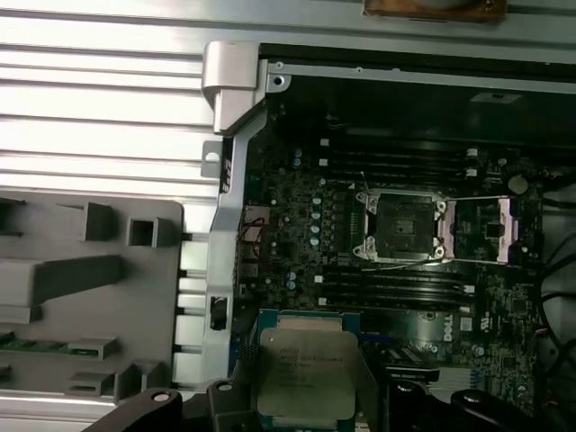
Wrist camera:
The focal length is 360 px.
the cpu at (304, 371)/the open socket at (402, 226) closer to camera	cpu
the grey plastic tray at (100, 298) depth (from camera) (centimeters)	37.5
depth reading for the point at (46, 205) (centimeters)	38.1
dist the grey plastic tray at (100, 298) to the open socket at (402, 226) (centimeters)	32.5
